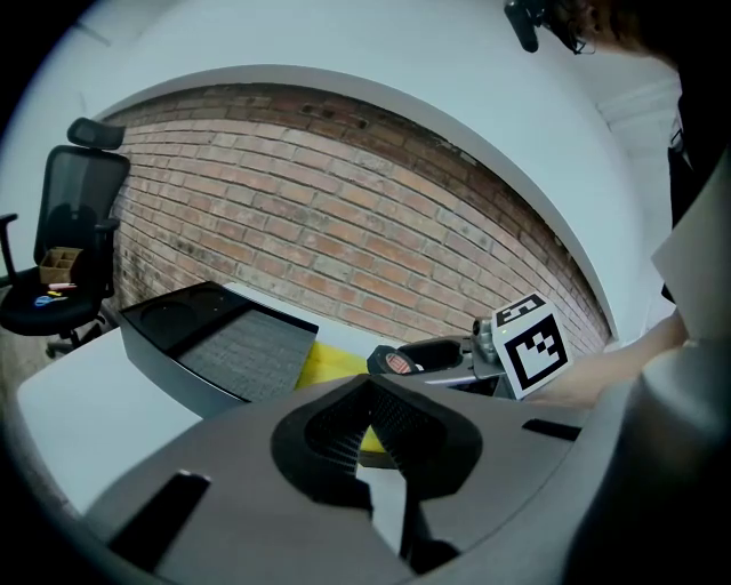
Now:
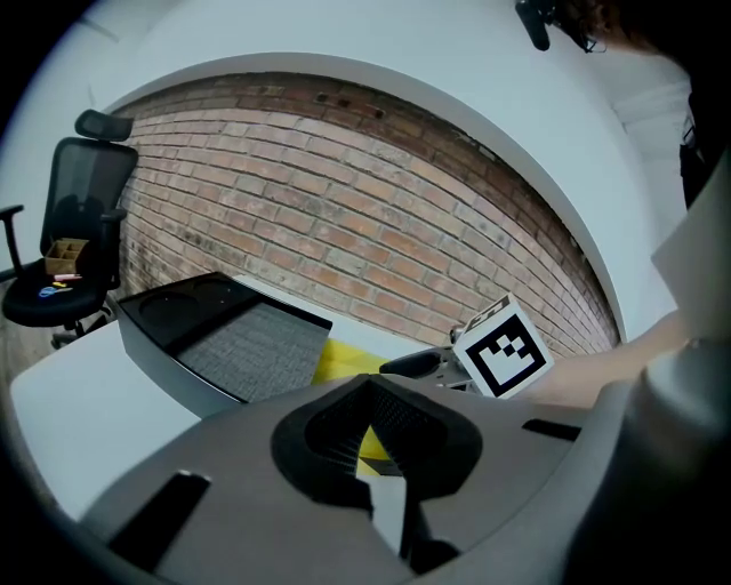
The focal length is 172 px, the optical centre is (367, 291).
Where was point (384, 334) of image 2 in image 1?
[371, 336]
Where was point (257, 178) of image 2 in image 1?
[246, 189]
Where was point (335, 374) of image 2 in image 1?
[322, 374]
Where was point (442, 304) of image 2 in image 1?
[427, 306]
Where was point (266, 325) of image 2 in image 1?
[257, 330]
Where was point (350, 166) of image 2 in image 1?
[334, 176]
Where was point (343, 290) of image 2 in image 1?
[331, 295]
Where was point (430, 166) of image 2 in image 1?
[411, 173]
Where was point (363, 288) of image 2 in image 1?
[350, 293]
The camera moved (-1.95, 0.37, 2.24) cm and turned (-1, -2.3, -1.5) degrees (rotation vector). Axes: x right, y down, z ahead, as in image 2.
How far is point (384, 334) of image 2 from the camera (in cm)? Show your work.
In image 1: (371, 336)
Lens distortion: small
With the camera's turn undone = (371, 336) rotated by (1, 2.3, 1.5) degrees = (377, 333)
Shift in x = 377 − 384 = -7 px, too small to triangulate
Depth ≈ 53.7 cm
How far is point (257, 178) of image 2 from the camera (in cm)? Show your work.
In image 1: (246, 189)
Lens distortion: too large to triangulate
Depth ≈ 42.3 cm
